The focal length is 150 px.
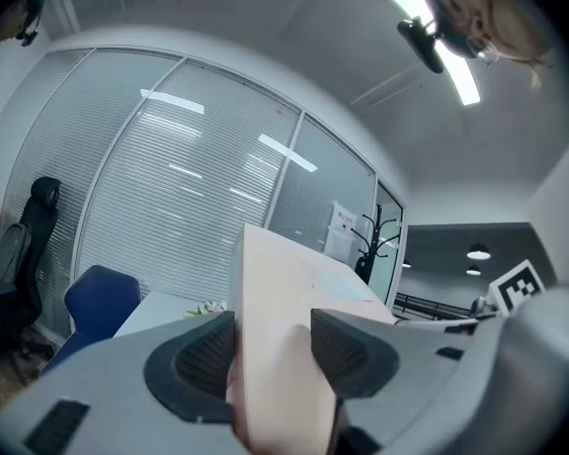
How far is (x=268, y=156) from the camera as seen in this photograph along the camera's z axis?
1.004 metres

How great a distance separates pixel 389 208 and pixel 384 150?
2.616ft

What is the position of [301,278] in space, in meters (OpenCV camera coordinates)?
(0.015, 0.045, 0.131)

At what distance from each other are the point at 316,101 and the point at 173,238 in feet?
5.541

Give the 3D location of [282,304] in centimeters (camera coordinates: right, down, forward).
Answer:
(0.0, 5.7, 10.5)

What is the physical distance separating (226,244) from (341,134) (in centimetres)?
148.2

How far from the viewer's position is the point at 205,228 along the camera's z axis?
799mm

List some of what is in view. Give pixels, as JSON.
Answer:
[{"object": "box", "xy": [285, 330]}]

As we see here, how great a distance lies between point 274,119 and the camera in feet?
3.415

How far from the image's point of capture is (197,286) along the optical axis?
76.0 cm

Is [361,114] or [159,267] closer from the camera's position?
[159,267]

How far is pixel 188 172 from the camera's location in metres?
0.757

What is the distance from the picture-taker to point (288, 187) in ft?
3.490

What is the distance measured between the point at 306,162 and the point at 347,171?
490 mm

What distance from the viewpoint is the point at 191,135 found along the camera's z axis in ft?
2.496

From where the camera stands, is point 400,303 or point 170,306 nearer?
point 170,306

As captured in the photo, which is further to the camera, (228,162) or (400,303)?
(400,303)

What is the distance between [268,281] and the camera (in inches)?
4.55
